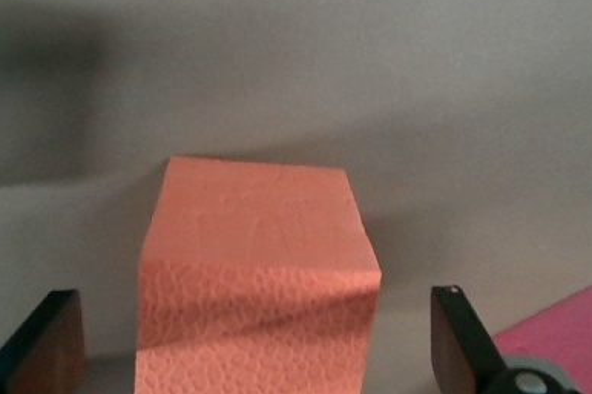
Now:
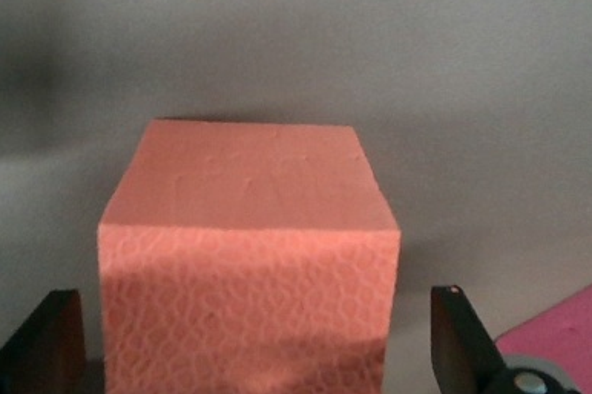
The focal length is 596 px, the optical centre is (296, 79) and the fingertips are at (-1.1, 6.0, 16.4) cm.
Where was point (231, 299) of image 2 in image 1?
[242, 322]
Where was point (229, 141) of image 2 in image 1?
[239, 181]
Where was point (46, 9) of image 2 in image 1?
[84, 56]
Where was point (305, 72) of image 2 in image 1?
[305, 116]
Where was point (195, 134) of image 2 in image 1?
[211, 172]
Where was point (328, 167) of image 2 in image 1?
[324, 210]
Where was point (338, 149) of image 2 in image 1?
[331, 192]
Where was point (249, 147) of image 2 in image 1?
[256, 188]
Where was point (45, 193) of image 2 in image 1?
[75, 213]
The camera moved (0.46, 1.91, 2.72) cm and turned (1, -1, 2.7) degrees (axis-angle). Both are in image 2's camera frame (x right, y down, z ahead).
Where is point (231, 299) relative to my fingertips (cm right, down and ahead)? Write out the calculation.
Same point in image 1: (242, 322)
Lens distortion: small
With the camera's turn undone = (242, 322) rotated by (-1, 1, -2.7) degrees = (264, 336)
Shift in y = 336 - 299 = 37 px
Pixels from centre = 336 - 79 = 257 px
Depth = (focal length * move down - pixels from centre * move ahead) / shift = (596 * 1.91 - 257 * 2.72) / 37 = (1138.36 - 699.04) / 37 = 439.32 / 37 = 11.9 cm
Right of the camera = (x - centre x) * depth / focal length = (231 - 296) * 11.9 / 596 = -1.3 cm
Down from the camera = (y - centre y) * depth / focal length = (299 - 79) * 11.9 / 596 = 4.4 cm
From the fingertips = (right, down, depth) - fingertips = (-1.3, 4.4, 11.9) - (-1.1, 6.0, 16.4) = (-0.2, -1.6, -4.5) cm
Would the fingertips close on that exact spot? no
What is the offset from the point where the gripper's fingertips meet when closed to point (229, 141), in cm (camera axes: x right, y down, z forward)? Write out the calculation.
Same point in image 1: (239, 181)
Lens distortion: small
With the camera's turn undone = (239, 181) rotated by (-1, 1, -2.7) degrees = (254, 194)
Shift in y = 194 - 141 = 53 px
Pixels from centre = 194 - 79 = 115 px
Depth = (focal length * move down - pixels from centre * move ahead) / shift = (596 * 1.91 - 115 * 2.72) / 53 = (1138.36 - 312.8) / 53 = 825.56 / 53 = 15.6 cm
Right of the camera = (x - centre x) * depth / focal length = (229 - 296) * 15.6 / 596 = -1.8 cm
Down from the camera = (y - centre y) * depth / focal length = (141 - 79) * 15.6 / 596 = 1.6 cm
From the fingertips = (right, down, depth) - fingertips = (-1.8, 1.6, 15.6) - (-1.1, 6.0, 16.4) = (-0.7, -4.4, -0.8) cm
Would the fingertips close on that exact spot? no
